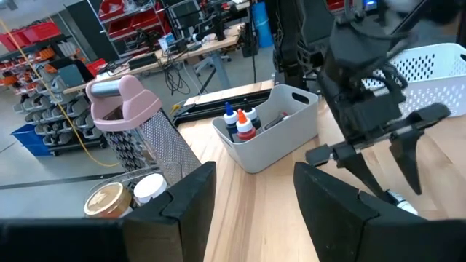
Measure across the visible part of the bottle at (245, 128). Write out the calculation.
Real size ≈ 4.5 cm
Edge pixels: (244, 114), (247, 139)
Size in the image = sqrt((247 - 244)^2 + (139 - 114)^2) = 25 px
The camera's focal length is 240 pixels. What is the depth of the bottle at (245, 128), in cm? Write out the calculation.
Distance from the camera = focal length * real size / size in the image = 240 * 4.5 / 25 = 43.2 cm
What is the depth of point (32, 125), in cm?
300.7
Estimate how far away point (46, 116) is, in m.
2.69
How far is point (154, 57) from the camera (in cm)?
203.9
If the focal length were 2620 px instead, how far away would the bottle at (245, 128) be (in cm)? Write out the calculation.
Distance from the camera = focal length * real size / size in the image = 2620 * 4.5 / 25 = 471.6 cm
